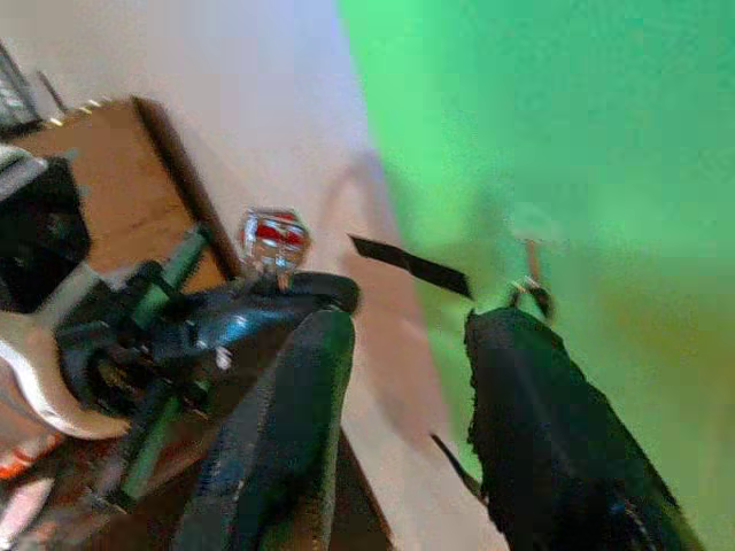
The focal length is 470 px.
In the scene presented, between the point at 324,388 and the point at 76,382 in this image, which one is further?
the point at 76,382

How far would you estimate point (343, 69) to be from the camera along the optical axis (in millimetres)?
243

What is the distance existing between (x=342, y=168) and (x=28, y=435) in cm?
21.9

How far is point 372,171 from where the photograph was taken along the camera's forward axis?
27.5 cm

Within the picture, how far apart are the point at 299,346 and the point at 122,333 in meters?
0.114

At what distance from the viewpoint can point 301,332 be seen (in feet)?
0.292

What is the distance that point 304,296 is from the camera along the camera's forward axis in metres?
0.157

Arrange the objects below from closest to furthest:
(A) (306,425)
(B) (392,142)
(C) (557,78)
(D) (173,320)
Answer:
(A) (306,425), (C) (557,78), (D) (173,320), (B) (392,142)

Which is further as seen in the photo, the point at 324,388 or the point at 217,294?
the point at 217,294

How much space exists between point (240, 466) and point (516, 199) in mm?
156

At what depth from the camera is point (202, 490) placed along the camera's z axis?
0.197 ft

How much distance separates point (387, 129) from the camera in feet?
0.785

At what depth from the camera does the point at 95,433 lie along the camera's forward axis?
0.191 m

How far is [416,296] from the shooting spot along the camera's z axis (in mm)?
312

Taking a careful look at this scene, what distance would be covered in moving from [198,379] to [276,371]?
0.396 ft

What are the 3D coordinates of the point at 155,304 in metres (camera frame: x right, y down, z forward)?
(-0.083, 0.014, 0.182)

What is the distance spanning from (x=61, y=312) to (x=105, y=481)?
66mm

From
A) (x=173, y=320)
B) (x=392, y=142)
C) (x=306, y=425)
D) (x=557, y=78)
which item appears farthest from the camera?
(x=392, y=142)

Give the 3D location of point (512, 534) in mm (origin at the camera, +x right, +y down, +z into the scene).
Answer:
(22, 40, 70)

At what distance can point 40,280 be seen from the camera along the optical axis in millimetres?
166

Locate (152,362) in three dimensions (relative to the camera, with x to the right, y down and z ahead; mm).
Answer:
(-81, 34, 173)

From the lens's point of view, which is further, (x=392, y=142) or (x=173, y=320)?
(x=392, y=142)

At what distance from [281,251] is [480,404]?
3.35 inches
